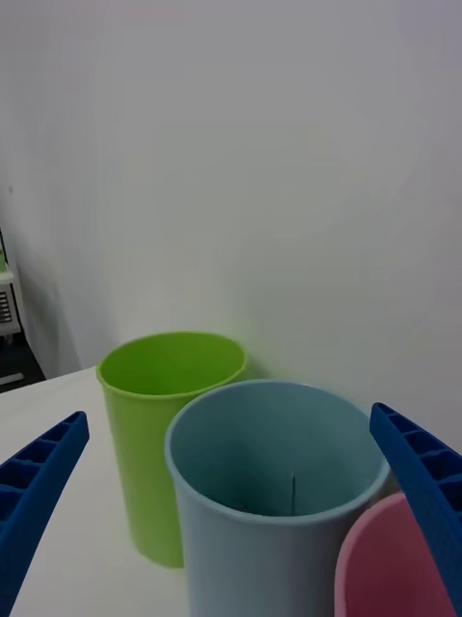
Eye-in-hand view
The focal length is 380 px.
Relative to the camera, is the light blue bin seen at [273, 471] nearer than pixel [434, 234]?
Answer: no
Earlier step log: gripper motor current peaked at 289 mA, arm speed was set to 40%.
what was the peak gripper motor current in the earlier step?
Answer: The gripper motor current peaked at 289 mA.
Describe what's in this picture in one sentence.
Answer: Green, light blue and pink open-topped cylindrical containers stand on a white surface against a pale wall, with dark blue gripper fingers at both sides of the frame.
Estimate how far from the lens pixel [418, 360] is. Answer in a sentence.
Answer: Pixel [418, 360] appears at a camera distance of 28.6 cm.
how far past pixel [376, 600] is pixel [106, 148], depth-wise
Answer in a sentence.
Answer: Relative to the camera, pixel [106, 148] is deeper than pixel [376, 600] by 50.0 cm.
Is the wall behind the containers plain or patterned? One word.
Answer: Plain
